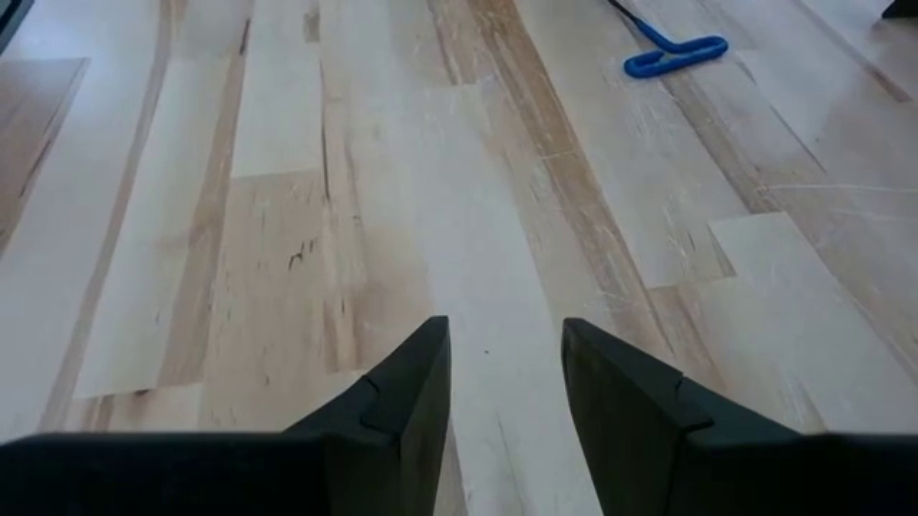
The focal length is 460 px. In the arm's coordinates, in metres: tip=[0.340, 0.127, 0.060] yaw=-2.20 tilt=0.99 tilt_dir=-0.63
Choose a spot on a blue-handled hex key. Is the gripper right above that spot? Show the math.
Blue-handled hex key: pixel (703, 49)
Going straight down, the gripper lands at: (495, 425)
Offset right in the picture ≈ 0.143 m
Offset up in the picture ≈ 0.242 m
Picture right, in the arm's axes = (cos(yaw), sin(yaw)) = (cos(-2.20), sin(-2.20)) = (-0.589, -0.808)
Picture up, in the arm's axes = (-sin(yaw), cos(yaw)) = (0.808, -0.589)
Move = offset right × picture right + offset up × picture up = 0.143 × (-0.589, -0.808) + 0.242 × (0.808, -0.589) = (0.111, -0.258) m
Target = tip + move = (0.340, 0.127) + (0.111, -0.258) = (0.451, -0.131) m
Distance to move = √(0.111² + (-0.258)²) = 0.281 m
Lined up (within 0.02 m)? 0.281 ≥ 0.02, so no
